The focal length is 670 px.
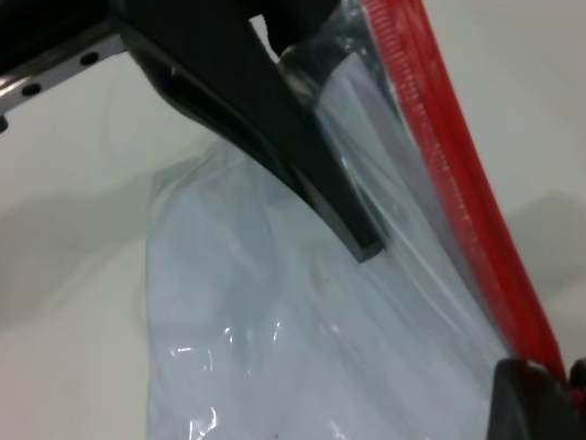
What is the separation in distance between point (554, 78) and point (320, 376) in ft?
0.626

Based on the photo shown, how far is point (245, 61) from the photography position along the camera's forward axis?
0.152 m

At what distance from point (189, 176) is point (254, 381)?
152mm

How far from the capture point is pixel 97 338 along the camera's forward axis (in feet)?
1.170

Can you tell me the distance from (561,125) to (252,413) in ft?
0.639

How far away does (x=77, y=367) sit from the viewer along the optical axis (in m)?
0.348

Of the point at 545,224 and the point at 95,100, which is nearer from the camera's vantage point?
the point at 545,224

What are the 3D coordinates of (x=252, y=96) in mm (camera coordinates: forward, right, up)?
(153, -9, 28)

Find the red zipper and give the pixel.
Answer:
(439, 167)

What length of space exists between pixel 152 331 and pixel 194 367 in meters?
0.038

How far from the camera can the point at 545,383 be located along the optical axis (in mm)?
113

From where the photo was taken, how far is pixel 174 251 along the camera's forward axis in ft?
1.199

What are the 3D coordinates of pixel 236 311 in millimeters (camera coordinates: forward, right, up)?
(320, -27, -44)

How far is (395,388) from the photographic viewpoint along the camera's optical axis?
0.262m

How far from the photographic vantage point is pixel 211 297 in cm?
33.3

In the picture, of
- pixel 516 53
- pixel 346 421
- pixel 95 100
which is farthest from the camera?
pixel 95 100

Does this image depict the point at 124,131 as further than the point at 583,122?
Yes

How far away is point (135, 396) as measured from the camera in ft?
1.056
